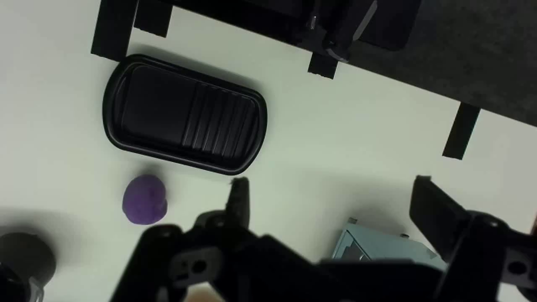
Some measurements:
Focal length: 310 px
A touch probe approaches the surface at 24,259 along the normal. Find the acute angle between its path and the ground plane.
about 5 degrees
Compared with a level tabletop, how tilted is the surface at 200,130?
about 2 degrees
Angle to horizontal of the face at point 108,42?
about 1 degree
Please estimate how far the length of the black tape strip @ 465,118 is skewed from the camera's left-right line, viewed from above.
about 77 degrees
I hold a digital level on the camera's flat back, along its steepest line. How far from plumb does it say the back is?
about 72 degrees
